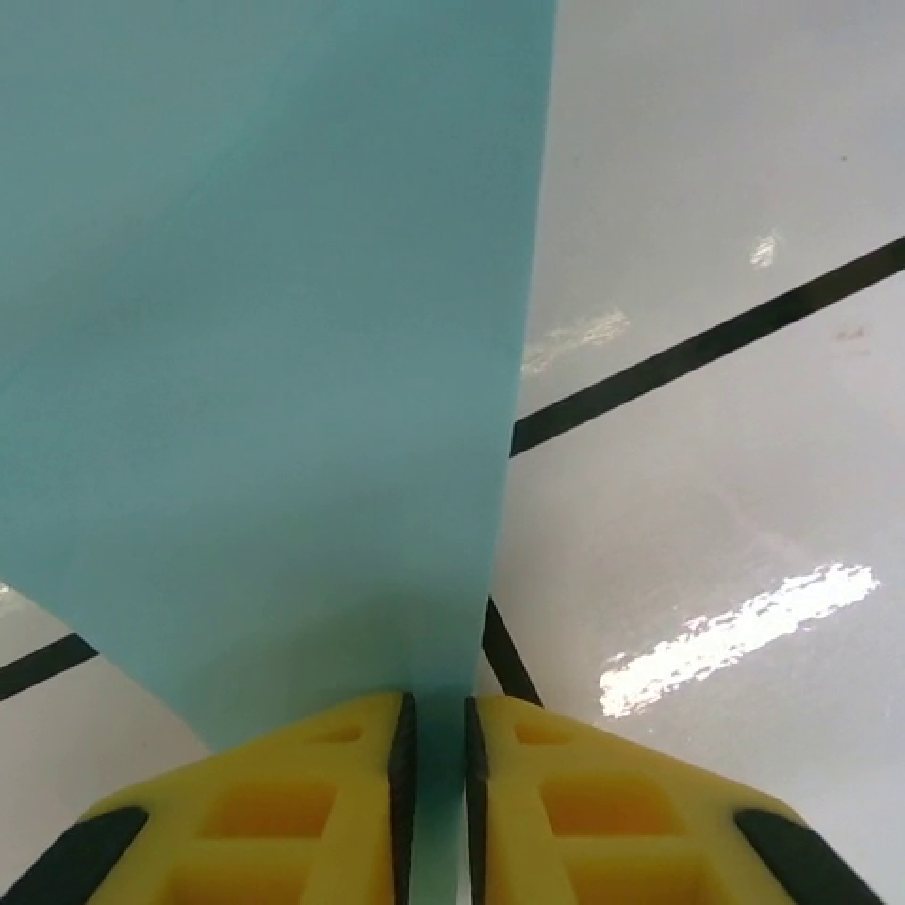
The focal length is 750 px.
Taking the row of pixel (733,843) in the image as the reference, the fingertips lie above it.
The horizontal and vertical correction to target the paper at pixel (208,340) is 0.029 m left and 0.044 m up.
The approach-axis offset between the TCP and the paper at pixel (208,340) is 0.020 m.
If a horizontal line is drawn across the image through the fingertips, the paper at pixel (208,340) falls above it.
